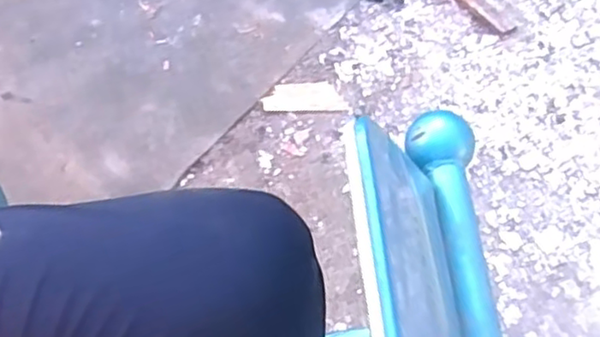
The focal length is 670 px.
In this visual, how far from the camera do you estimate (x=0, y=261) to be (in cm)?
36.8

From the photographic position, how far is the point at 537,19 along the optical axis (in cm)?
128.4

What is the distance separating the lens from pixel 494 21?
1.287 meters

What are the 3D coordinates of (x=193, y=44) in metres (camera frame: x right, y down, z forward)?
(-0.207, -0.239, 1.304)

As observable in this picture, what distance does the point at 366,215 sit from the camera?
31.8cm

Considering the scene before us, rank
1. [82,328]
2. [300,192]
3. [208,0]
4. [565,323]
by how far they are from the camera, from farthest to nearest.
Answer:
[208,0] > [300,192] > [565,323] > [82,328]

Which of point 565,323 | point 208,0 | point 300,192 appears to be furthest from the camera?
point 208,0

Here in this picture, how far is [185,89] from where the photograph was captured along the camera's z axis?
49.61 inches

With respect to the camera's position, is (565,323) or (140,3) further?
(140,3)

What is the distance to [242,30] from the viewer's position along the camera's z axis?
1308 millimetres

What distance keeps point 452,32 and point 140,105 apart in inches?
23.80

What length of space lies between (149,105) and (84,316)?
3.030 feet

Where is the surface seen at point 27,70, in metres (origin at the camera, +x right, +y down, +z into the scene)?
(-0.523, -0.188, 1.294)

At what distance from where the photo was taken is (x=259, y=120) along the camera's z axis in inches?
48.61

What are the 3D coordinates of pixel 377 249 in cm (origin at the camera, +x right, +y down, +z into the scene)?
(3.6, 3.8, 31.3)

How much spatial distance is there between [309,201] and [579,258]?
0.451 m

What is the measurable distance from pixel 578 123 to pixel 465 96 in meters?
0.201

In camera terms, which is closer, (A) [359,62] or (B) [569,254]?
(B) [569,254]

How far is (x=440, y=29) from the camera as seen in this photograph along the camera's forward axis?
129.6 cm

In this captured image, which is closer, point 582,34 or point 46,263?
point 46,263

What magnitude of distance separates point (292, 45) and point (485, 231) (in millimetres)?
500

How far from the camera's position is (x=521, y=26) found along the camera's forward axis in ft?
4.202

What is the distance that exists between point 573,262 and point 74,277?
36.48 inches
